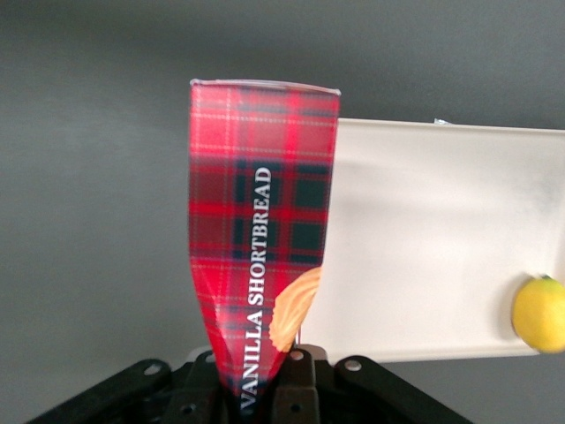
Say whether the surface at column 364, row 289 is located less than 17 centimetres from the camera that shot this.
No
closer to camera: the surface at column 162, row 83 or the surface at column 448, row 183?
surface at column 162, row 83
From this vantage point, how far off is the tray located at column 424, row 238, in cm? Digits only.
37.7
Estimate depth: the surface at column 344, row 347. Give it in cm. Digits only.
38.8
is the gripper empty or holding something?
it's holding something between its fingers.
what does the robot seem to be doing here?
it seems to be picking up or moving a box of shortbread with its gripper.
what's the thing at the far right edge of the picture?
a yellow lemon
